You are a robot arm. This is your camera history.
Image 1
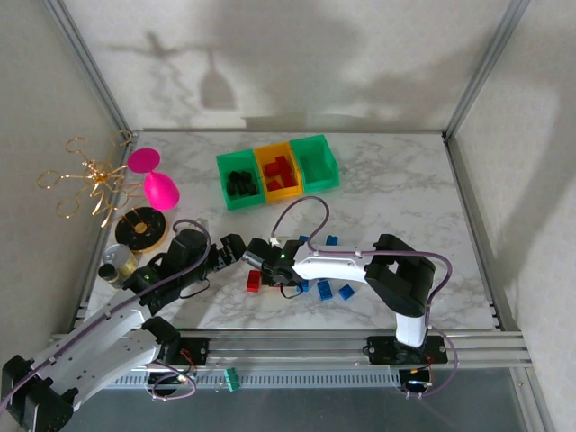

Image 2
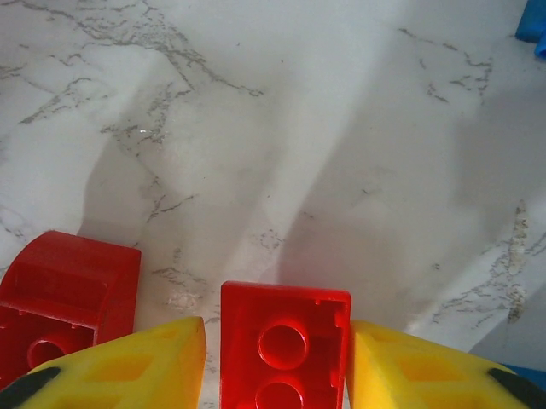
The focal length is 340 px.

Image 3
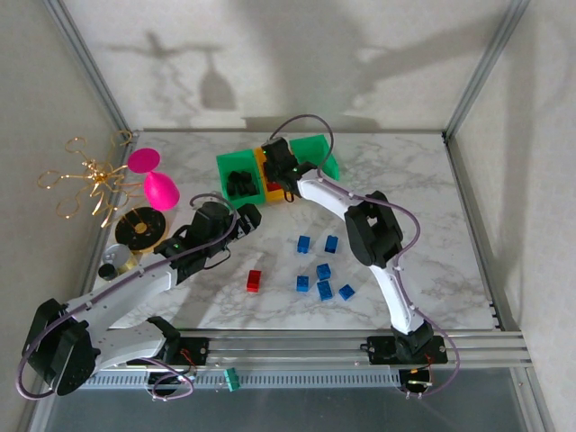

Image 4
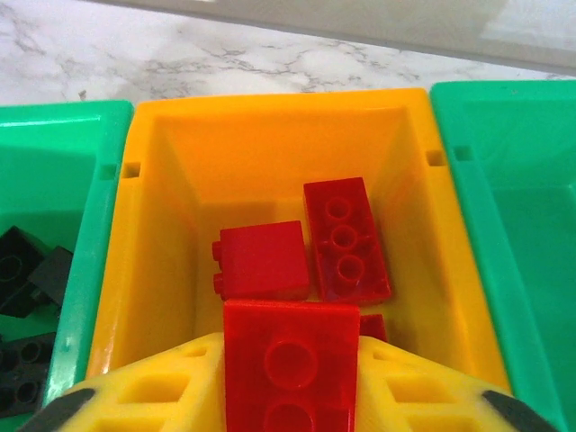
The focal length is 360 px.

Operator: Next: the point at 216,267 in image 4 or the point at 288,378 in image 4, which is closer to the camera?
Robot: The point at 288,378 in image 4
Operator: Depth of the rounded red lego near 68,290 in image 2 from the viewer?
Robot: 9.2 centimeters
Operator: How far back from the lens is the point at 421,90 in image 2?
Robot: 9.2 centimeters
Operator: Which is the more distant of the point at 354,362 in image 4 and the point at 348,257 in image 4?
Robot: The point at 348,257 in image 4
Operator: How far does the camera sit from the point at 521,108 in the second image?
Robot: 9.0 centimeters
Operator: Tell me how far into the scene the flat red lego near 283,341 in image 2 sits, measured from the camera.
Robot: 8.4 centimeters
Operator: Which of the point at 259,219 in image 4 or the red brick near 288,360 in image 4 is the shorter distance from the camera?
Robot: The red brick near 288,360 in image 4
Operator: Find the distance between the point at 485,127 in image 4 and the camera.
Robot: 15.4 centimeters
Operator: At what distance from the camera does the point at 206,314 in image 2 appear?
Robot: 11.0 centimeters
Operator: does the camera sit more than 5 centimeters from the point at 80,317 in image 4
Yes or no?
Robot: Yes
